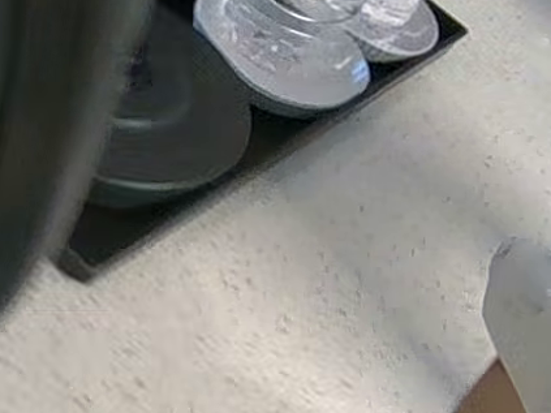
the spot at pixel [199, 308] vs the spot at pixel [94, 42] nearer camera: The spot at pixel [94, 42].
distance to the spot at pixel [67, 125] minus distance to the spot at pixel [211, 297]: -0.215 metres.
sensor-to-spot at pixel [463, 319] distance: 0.414 metres.
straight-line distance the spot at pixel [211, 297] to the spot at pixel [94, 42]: 0.232 metres.
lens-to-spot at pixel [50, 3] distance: 0.119 metres.
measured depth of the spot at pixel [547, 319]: 0.114 metres.
